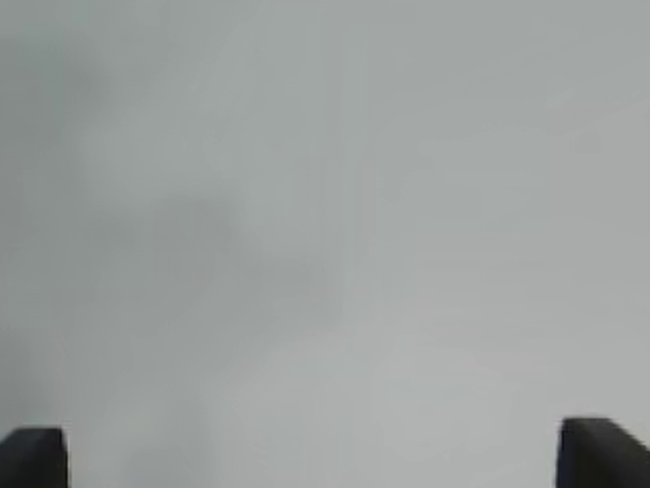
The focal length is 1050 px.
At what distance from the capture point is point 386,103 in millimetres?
364

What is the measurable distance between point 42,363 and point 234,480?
6.7 centimetres

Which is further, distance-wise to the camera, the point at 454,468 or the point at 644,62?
the point at 644,62

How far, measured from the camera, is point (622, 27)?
0.387 m

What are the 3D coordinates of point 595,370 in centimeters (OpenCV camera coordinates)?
(8.0, 3.8, 31.7)

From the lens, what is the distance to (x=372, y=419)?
30.5 centimetres

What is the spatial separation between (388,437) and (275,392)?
0.115ft

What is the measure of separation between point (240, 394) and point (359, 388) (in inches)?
1.38

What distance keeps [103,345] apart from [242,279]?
0.047 m

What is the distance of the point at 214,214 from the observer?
0.337 m

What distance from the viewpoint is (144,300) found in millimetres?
320

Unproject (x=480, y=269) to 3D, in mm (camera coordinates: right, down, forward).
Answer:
(49, 8, 332)

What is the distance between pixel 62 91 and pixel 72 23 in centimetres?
3.1

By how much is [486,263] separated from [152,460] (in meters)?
0.120

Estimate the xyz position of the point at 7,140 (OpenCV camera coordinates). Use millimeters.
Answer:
(-106, -35, 347)

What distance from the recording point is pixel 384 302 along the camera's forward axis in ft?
1.065

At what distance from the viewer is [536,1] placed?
1.286 feet

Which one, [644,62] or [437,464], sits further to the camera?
[644,62]

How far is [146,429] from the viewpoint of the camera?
0.300 metres

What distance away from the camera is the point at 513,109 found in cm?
36.6
